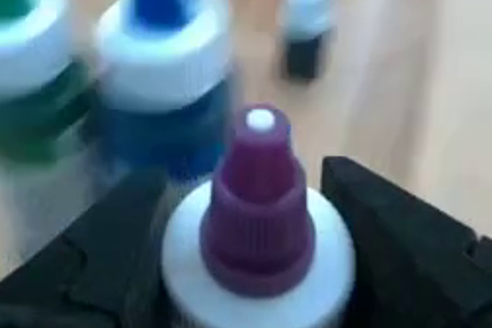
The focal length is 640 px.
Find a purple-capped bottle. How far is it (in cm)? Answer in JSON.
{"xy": [256, 256], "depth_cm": 7.7}
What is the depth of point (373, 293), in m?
0.079
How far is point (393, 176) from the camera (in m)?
0.222
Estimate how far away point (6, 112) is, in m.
0.148
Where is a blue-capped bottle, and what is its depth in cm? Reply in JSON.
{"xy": [163, 32], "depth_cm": 13.6}
